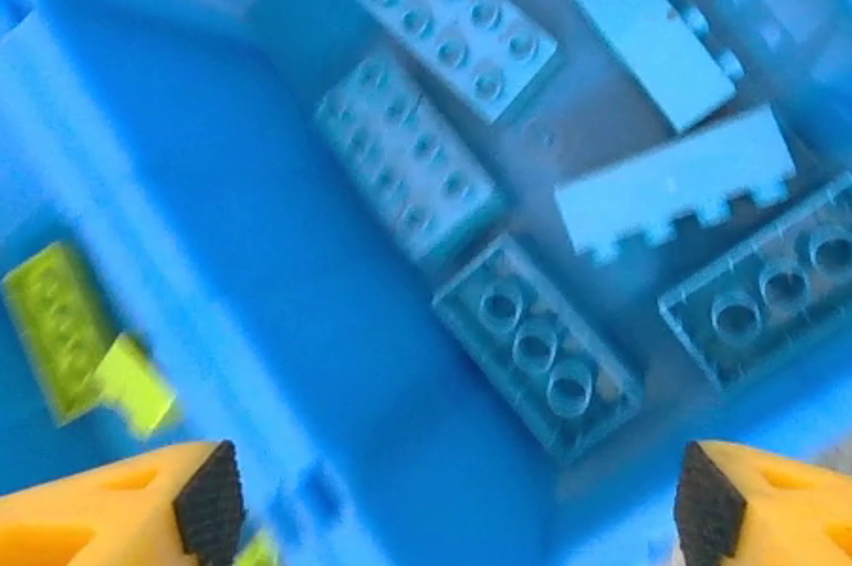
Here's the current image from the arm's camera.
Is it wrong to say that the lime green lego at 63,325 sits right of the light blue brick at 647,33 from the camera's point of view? yes
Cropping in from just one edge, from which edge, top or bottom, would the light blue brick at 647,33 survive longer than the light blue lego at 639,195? bottom
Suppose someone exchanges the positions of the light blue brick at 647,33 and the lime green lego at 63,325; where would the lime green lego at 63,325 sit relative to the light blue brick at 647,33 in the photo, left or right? right
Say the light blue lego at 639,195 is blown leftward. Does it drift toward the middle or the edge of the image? the middle
